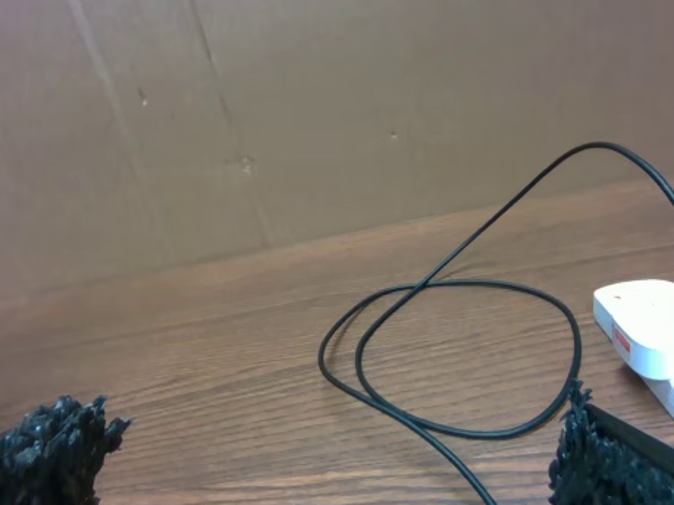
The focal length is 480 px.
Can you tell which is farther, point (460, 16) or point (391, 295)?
point (460, 16)

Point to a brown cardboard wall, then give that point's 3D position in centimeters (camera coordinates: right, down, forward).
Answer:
[90, 122], at (-31.4, -16.6, 60.2)

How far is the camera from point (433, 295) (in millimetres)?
458

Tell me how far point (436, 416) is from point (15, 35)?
63.1cm

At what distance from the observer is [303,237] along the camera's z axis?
2.141 ft

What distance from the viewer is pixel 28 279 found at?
0.707 metres

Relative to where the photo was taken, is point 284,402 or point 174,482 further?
point 284,402

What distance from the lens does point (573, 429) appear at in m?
0.091

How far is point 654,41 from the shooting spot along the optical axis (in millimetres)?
526

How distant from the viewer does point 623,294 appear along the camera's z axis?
0.345 metres

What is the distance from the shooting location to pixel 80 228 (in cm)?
66.6

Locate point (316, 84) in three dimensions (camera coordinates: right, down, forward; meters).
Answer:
(-0.024, -0.200, 0.567)

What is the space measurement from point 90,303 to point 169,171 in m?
0.210

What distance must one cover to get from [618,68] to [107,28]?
0.592 meters

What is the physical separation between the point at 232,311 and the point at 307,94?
272 millimetres

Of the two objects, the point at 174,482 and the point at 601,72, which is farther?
the point at 601,72

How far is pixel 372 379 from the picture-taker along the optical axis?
37.5 cm

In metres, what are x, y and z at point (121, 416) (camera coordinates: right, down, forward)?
(-0.186, 0.141, 0.407)
